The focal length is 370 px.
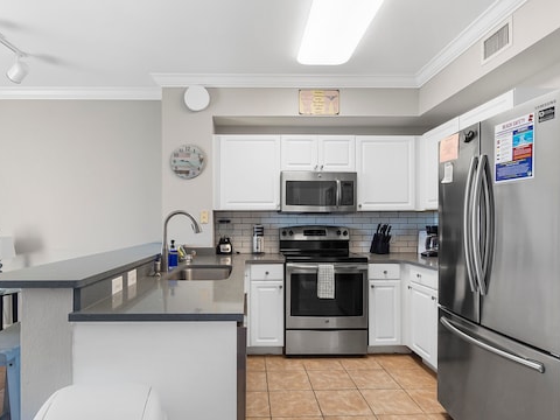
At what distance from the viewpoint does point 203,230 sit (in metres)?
3.42

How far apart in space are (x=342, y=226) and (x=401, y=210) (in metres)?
0.60

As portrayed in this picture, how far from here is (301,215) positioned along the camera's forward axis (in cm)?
390

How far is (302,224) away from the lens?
12.8 ft

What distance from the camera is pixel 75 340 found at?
4.21 feet

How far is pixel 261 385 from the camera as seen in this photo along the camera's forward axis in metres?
2.77

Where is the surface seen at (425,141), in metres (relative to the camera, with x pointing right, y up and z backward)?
(1.32, 0.63, -3.53)

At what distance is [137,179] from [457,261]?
301cm

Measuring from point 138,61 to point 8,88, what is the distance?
1.61 m

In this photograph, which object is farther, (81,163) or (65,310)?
(81,163)

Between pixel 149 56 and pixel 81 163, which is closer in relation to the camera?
pixel 149 56

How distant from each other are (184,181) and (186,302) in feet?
6.88

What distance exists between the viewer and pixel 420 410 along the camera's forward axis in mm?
2496

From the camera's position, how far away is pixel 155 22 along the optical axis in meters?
2.42

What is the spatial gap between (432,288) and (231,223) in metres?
1.95

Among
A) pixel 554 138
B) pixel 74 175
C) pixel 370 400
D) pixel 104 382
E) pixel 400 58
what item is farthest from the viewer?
pixel 74 175

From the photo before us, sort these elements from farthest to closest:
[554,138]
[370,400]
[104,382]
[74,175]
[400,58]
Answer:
[74,175] > [400,58] > [370,400] > [554,138] > [104,382]

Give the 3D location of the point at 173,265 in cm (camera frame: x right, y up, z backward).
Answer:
(-74, -38, -254)

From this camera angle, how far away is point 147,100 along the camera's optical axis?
149 inches

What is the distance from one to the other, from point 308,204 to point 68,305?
2.49 m

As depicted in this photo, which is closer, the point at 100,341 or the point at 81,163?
the point at 100,341

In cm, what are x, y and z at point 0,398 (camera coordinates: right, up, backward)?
(-191, -129, -243)

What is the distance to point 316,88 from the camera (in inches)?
136
